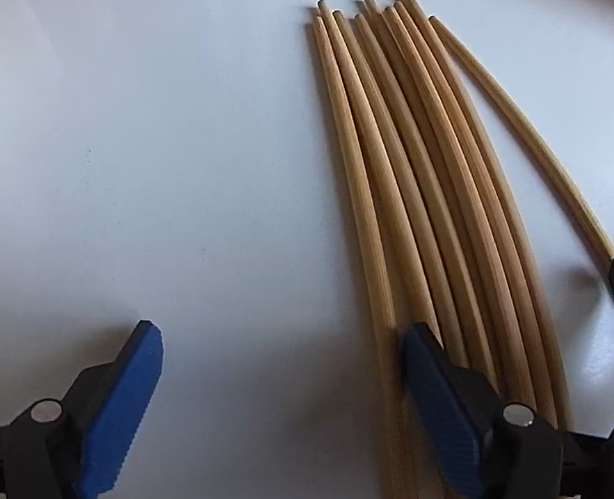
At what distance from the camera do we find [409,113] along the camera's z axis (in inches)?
5.85

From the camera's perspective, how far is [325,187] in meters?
0.143

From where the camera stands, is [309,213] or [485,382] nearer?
[485,382]

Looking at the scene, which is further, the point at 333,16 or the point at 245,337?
the point at 333,16

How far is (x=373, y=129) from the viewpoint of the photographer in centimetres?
14.5

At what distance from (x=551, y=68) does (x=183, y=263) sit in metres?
0.189

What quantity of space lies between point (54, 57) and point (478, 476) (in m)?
0.218

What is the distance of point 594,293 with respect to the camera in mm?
136

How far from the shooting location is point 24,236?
13.0 centimetres

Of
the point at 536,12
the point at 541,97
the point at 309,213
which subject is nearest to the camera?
the point at 309,213

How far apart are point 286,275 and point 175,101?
0.264ft

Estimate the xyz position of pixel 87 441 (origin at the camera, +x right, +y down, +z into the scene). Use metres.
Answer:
(-0.041, 0.037, 0.067)

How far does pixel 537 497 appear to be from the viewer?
0.179 feet

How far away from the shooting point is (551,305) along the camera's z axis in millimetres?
134

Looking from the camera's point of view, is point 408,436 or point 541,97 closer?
point 408,436

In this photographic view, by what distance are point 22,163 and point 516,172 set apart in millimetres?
195

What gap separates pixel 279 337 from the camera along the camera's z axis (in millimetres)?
126

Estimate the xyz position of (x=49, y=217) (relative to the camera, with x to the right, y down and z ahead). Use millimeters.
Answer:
(-92, -10, 133)

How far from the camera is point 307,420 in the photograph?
0.118m

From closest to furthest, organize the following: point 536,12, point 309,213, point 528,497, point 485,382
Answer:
point 528,497
point 485,382
point 309,213
point 536,12

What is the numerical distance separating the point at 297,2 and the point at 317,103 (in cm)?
6.2

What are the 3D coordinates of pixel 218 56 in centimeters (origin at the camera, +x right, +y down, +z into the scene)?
(-3.6, -7.9, 15.9)
